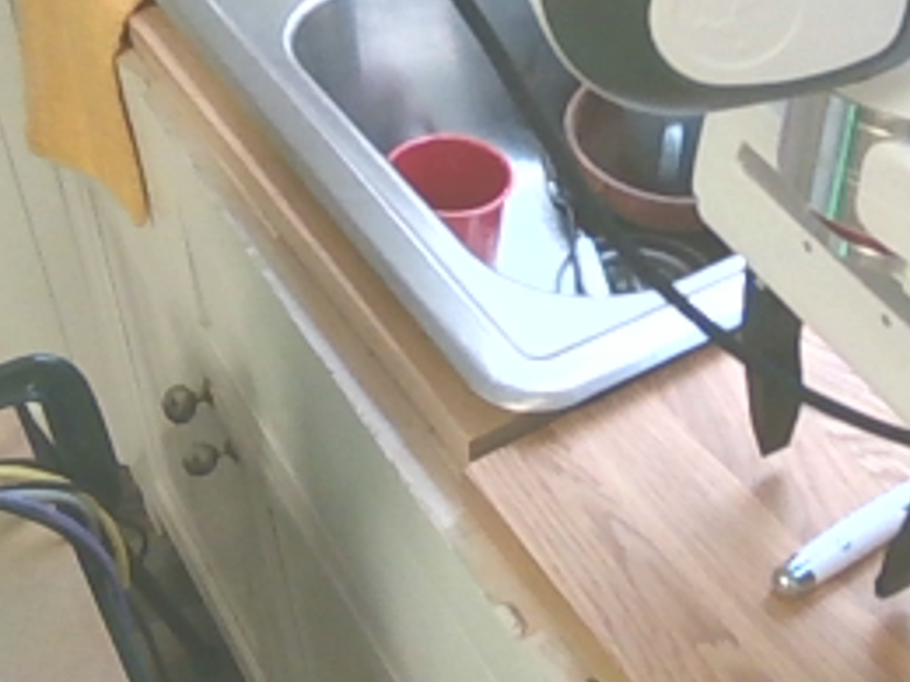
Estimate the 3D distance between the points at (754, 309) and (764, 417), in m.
0.050
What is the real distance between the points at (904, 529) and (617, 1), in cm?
25.6
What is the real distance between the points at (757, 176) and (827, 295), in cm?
5.5
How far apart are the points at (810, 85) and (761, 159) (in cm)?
15.3
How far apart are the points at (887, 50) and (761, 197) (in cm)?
16.0
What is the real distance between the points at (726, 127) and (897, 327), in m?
0.109
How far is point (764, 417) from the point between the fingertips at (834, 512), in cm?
4.7
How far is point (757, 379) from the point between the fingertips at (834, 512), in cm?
6.1
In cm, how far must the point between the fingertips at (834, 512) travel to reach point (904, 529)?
6.4
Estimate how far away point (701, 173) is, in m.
0.557
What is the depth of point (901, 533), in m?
0.503
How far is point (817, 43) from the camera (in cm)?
36.0
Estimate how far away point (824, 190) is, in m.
0.439
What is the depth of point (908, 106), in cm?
40.6
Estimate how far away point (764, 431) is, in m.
0.580
